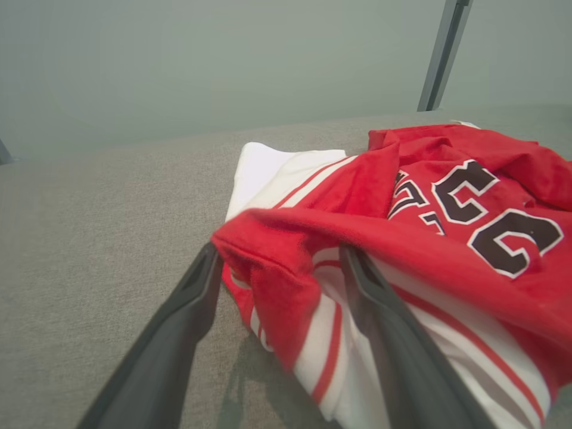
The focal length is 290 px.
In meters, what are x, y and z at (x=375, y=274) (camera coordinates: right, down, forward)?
(0.026, 0.018, 0.085)

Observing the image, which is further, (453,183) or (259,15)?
(259,15)

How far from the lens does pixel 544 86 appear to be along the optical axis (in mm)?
773

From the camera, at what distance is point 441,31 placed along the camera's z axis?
2.095ft

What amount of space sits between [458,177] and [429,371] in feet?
0.611

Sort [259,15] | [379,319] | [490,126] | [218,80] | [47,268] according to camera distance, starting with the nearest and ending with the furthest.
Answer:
[379,319], [47,268], [490,126], [259,15], [218,80]

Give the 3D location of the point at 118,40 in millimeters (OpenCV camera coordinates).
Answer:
(-301, -311, 524)

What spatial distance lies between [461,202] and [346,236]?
0.476ft

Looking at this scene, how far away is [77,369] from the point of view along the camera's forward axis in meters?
0.145

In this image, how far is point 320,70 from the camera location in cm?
63.3

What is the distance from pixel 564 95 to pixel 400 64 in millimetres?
537

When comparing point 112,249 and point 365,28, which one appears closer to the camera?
point 112,249

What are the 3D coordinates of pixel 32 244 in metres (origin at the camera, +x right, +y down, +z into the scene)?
(-0.192, 0.023, 0.214)

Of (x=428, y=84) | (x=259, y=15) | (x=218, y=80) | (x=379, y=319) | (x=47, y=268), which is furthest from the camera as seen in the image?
(x=428, y=84)

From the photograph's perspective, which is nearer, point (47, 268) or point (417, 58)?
point (47, 268)

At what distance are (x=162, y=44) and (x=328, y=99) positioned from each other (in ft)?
1.157

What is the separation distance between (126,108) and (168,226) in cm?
49.5

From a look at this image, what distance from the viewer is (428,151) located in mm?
251

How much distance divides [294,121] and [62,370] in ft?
2.096

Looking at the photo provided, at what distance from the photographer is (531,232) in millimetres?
183

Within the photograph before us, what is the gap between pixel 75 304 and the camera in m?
0.173

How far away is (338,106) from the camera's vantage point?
0.694 m

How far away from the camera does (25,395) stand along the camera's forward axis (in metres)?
0.135
